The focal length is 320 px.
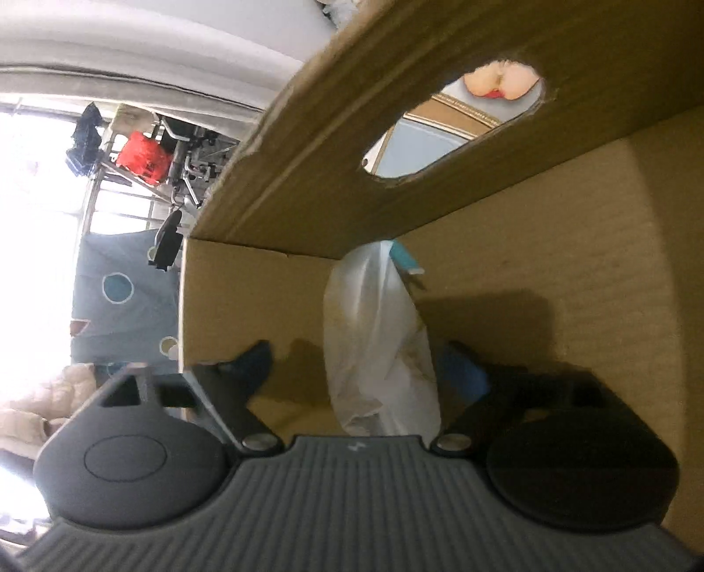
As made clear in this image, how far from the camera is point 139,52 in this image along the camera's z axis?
0.838 metres

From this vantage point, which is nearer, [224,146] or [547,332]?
[547,332]

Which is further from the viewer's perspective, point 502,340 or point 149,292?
point 149,292

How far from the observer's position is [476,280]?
0.137m

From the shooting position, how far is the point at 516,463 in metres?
0.048

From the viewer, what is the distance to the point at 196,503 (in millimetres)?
39

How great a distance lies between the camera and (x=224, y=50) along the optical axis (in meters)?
0.963

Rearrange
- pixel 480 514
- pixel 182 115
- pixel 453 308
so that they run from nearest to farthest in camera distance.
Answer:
pixel 480 514
pixel 453 308
pixel 182 115

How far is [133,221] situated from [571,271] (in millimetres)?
2381

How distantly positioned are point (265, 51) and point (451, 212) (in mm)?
1219

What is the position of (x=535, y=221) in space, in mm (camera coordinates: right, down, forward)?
(70, -18, 117)

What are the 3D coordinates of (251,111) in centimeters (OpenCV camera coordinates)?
(-44.5, -65.5, 122.5)

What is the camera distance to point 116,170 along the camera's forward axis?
165.4 centimetres

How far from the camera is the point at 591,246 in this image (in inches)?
3.84

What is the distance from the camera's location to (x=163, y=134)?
1453mm

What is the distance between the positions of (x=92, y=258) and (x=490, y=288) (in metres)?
2.265

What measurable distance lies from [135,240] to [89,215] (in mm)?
433
